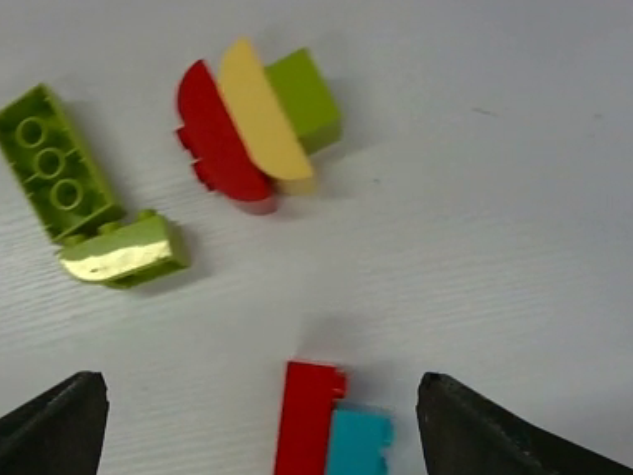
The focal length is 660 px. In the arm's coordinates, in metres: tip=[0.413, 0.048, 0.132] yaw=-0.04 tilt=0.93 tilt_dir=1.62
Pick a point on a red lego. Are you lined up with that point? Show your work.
Red lego: pixel (314, 389)
Going straight down, the gripper lands at: (298, 369)
Offset right in the picture ≈ 0.006 m
Offset up in the picture ≈ -0.008 m
Picture right, in the arm's axes = (cos(yaw), sin(yaw)) = (cos(-0.04), sin(-0.04)) = (0.999, -0.040)
Picture up, in the arm's axes = (-sin(yaw), cos(yaw)) = (0.040, 0.999)
Move = offset right × picture right + offset up × picture up = 0.006 × (0.999, -0.040) + (-0.008) × (0.040, 0.999) = (0.006, -0.008) m
Goal = tip + move = (0.413, 0.048) + (0.006, -0.008) = (0.419, 0.040) m
Length of the move = √(0.006² + (-0.008)²) = 0.010 m
Lined up (within 0.02 m)? 0.010 < 0.02, so yes
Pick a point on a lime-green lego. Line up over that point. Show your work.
Lime-green lego: pixel (303, 92)
Going straight down, the gripper lands at: (298, 369)
Offset right in the picture ≈ 0.004 m
Offset up in the picture ≈ 0.106 m
Picture right, in the arm's axes = (cos(yaw), sin(yaw)) = (cos(-0.04), sin(-0.04)) = (0.999, -0.040)
Picture up, in the arm's axes = (-sin(yaw), cos(yaw)) = (0.040, 0.999)
Move = offset right × picture right + offset up × picture up = 0.004 × (0.999, -0.040) + 0.106 × (0.040, 0.999) = (0.008, 0.106) m
Goal = tip + move = (0.413, 0.048) + (0.008, 0.106) = (0.421, 0.154) m
Length of the move = √(0.008² + 0.106²) = 0.106 m
Lined up already (within 0.02 m)? 0.106 ≥ 0.02, so no
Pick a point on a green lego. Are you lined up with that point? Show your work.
Green lego: pixel (143, 249)
Going straight down, the gripper lands at: (298, 369)
Offset right in the picture ≈ -0.060 m
Offset up in the picture ≈ 0.047 m
Picture right, in the arm's axes = (cos(yaw), sin(yaw)) = (cos(-0.04), sin(-0.04)) = (0.999, -0.040)
Picture up, in the arm's axes = (-sin(yaw), cos(yaw)) = (0.040, 0.999)
Move = offset right × picture right + offset up × picture up = -0.060 × (0.999, -0.040) + 0.047 × (0.040, 0.999) = (-0.058, 0.049) m
Goal = tip + move = (0.413, 0.048) + (-0.058, 0.049) = (0.355, 0.097) m
Length of the move = √((-0.058)² + 0.049²) = 0.076 m
Lined up (within 0.02 m)? 0.076 ≥ 0.02, so no
